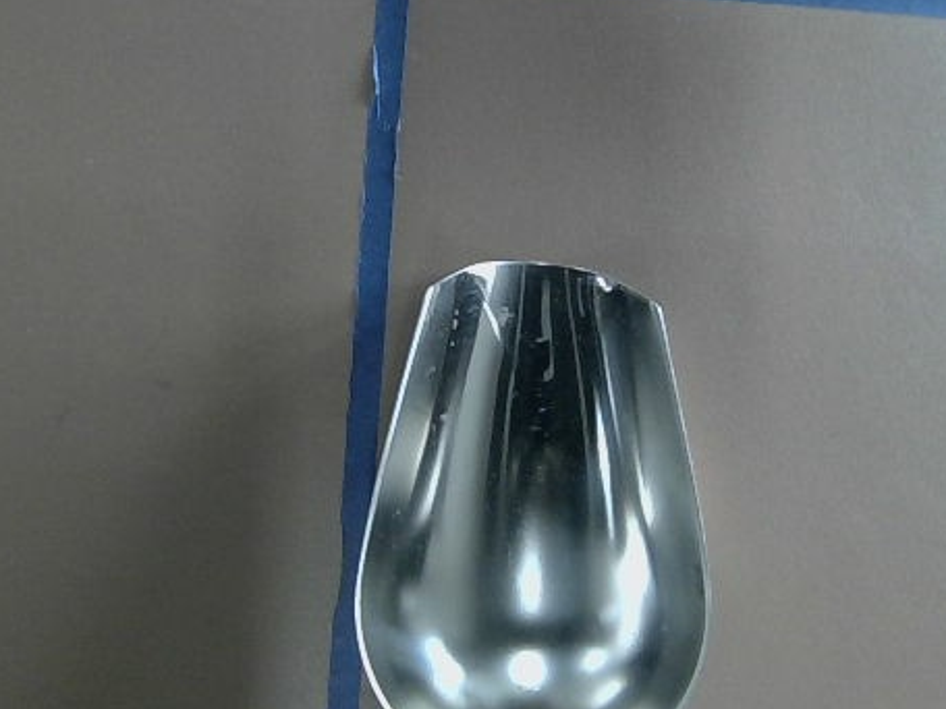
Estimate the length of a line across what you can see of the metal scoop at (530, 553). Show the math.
True size ≈ 10.3 cm
Edge pixels: (362, 553), (704, 553)
Size in pixels = 704 − 362 = 342 px
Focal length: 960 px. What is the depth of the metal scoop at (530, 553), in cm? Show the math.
Depth = focal length × true size ÷ size in pixels = 960 × 10.3 ÷ 342 = 28.9 cm
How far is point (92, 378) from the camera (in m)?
0.299
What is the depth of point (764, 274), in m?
0.307
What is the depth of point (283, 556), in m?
0.303
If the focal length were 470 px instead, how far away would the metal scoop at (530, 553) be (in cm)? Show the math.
Depth = focal length × true size ÷ size in pixels = 470 × 10.3 ÷ 342 = 14.2 cm
